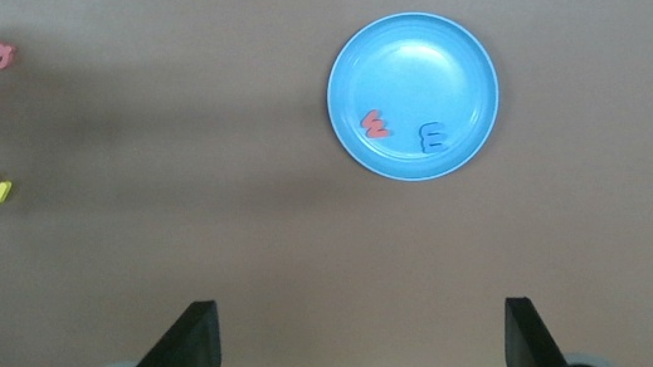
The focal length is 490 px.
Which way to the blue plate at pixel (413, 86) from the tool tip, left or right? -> right
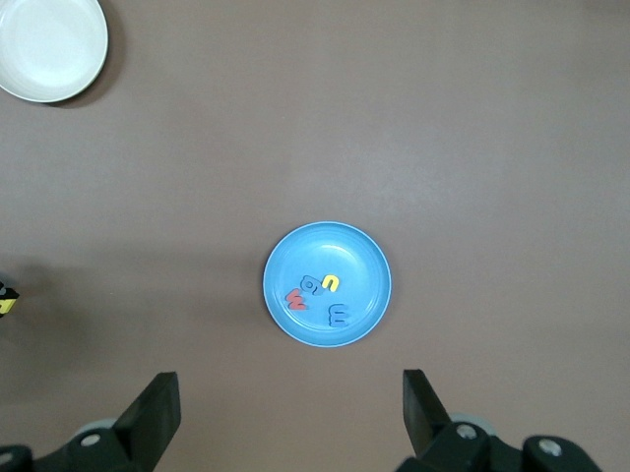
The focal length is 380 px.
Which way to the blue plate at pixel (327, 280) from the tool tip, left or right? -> right
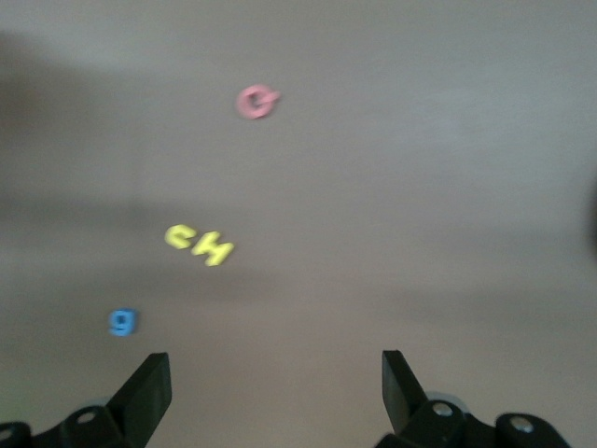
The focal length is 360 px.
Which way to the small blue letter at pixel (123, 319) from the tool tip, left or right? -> left
